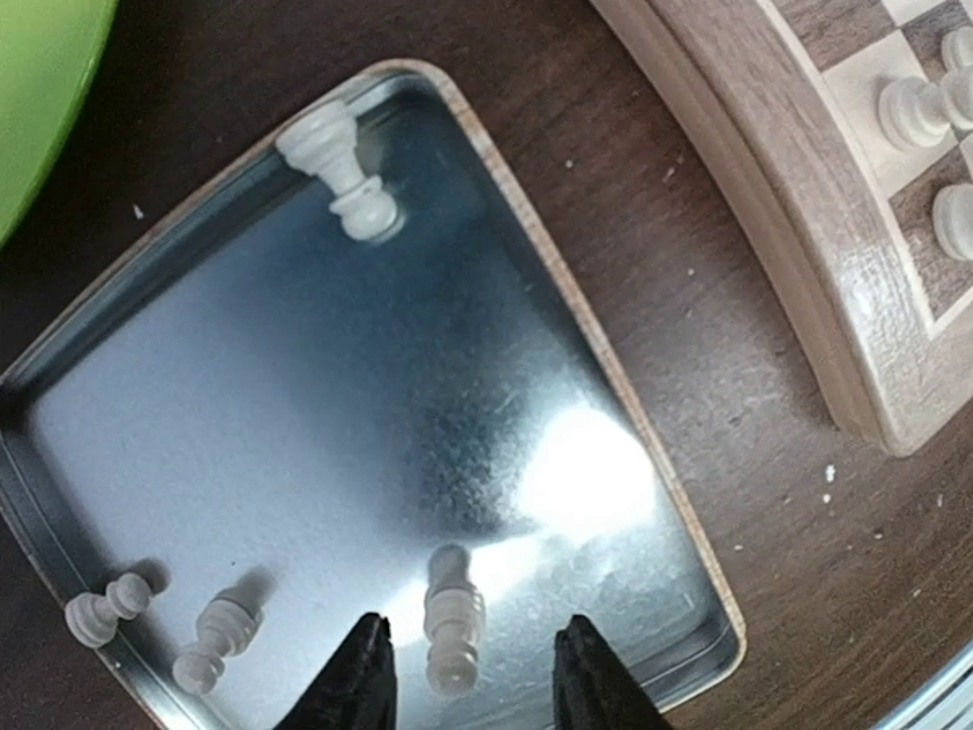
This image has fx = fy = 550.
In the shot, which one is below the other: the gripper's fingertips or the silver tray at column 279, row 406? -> the gripper's fingertips
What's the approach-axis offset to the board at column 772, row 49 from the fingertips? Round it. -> 4 cm
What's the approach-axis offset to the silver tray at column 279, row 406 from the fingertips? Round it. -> 4 cm
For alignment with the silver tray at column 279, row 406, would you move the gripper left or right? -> left
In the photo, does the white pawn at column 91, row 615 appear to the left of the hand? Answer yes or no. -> yes
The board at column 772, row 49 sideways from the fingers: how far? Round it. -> right by 6 cm
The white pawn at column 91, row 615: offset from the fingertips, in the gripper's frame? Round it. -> left by 11 cm / down by 3 cm / forward by 1 cm
